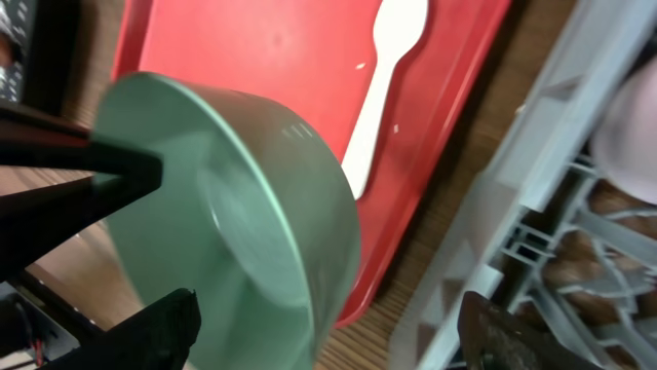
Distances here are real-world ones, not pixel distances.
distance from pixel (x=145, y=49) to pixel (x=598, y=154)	36 centimeters
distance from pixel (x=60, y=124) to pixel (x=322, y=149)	10 centimeters
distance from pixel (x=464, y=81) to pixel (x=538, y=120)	6 centimeters
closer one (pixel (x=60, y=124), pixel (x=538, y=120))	pixel (x=60, y=124)
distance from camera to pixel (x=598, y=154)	18 centimeters
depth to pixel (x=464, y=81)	21 centimeters
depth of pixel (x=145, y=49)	31 centimeters
